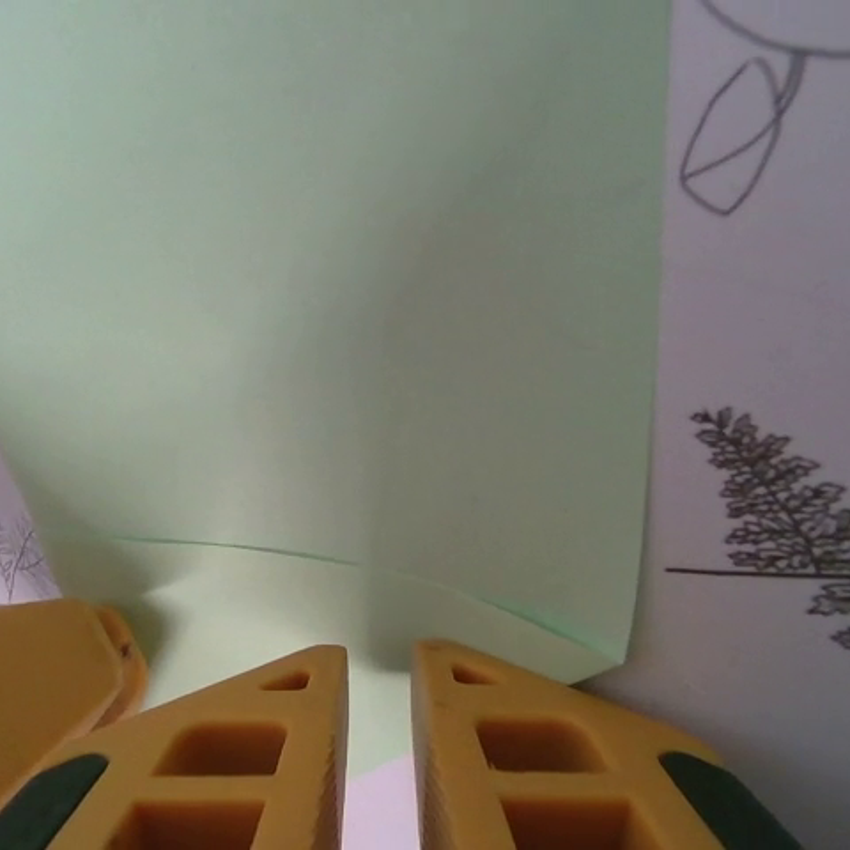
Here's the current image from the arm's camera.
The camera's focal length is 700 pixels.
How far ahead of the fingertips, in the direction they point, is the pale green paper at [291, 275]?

1.1 cm

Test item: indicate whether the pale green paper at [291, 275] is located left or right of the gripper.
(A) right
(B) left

(B)

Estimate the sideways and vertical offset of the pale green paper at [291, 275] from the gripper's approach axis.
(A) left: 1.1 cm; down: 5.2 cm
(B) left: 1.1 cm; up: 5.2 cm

(B)

